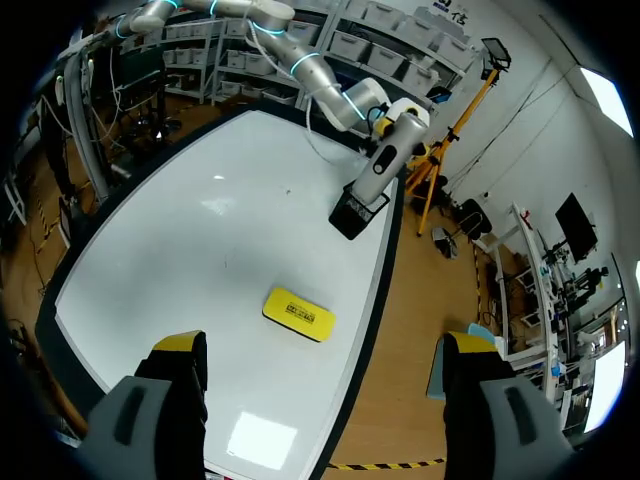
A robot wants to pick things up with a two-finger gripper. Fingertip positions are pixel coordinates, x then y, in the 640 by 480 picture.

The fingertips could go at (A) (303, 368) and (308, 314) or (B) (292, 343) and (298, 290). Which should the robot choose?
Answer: B

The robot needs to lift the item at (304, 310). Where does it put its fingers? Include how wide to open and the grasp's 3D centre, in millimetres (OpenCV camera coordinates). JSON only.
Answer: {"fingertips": [[290, 339], [308, 299]], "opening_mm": 75, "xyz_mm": [-41, 118, 322]}

